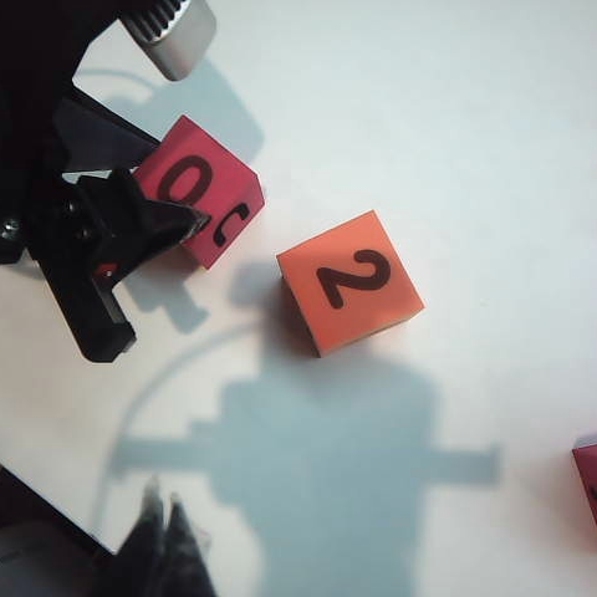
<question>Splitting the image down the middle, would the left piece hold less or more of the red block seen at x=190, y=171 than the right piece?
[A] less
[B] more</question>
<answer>B</answer>
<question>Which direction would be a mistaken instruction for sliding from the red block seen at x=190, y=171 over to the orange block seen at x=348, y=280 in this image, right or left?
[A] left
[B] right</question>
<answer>A</answer>
